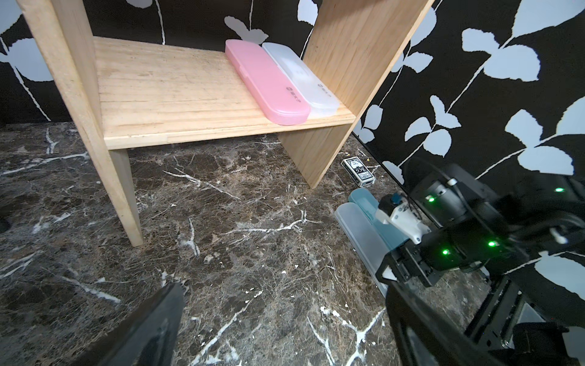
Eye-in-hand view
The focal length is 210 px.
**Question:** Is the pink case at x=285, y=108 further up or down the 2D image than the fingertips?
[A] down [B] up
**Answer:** B

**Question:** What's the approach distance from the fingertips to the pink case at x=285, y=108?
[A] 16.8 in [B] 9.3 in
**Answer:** B

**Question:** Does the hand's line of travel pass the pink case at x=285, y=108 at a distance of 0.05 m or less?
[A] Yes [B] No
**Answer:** A

